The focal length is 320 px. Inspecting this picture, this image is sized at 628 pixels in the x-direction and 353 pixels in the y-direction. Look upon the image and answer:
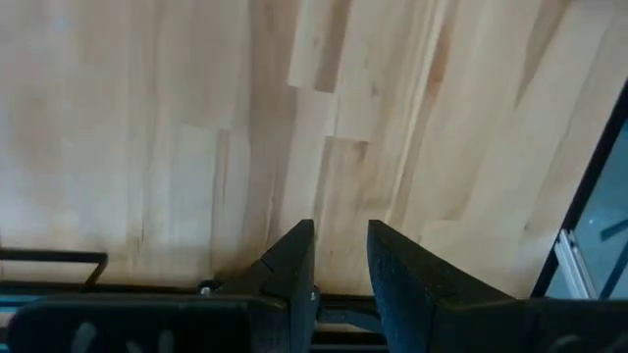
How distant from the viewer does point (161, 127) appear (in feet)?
0.922

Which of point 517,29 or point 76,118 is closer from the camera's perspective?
point 76,118

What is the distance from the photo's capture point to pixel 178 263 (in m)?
0.325

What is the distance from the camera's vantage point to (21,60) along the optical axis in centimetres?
24.8

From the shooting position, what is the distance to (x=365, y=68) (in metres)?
0.294

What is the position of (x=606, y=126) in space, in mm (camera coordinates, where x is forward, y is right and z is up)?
(357, 330, 60)

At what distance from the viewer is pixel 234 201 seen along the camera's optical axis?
314 mm

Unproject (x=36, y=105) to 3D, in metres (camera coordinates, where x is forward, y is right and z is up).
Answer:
(0.259, -0.231, 0.061)

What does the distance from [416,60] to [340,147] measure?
0.109 metres

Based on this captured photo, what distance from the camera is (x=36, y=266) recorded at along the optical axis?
11.88 inches

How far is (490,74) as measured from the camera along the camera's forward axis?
31.5cm

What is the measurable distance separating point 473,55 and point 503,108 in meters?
0.067

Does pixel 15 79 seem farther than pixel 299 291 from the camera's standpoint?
Yes

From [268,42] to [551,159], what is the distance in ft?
1.104

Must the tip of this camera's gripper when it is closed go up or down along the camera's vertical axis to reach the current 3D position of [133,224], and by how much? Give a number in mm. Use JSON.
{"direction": "down", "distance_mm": 24}

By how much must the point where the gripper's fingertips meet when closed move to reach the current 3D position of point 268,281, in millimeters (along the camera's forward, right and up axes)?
(-47, -20, -1)

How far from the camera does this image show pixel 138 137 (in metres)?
0.281

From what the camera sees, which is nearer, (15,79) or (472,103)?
(15,79)

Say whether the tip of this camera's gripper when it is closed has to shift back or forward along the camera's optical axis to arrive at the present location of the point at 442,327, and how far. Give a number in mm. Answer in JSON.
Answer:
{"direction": "back", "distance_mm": 51}

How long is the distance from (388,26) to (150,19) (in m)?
0.201

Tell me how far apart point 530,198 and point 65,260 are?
19.84 inches

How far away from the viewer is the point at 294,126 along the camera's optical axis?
300mm

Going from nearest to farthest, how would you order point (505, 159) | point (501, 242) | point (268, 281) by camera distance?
1. point (268, 281)
2. point (505, 159)
3. point (501, 242)

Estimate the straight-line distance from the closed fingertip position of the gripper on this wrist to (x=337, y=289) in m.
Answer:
0.281

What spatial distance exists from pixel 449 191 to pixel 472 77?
0.121 metres

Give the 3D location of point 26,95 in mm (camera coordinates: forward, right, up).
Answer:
(256, -236, 68)

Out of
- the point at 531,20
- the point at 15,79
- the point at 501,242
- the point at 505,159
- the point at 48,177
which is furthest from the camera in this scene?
the point at 501,242
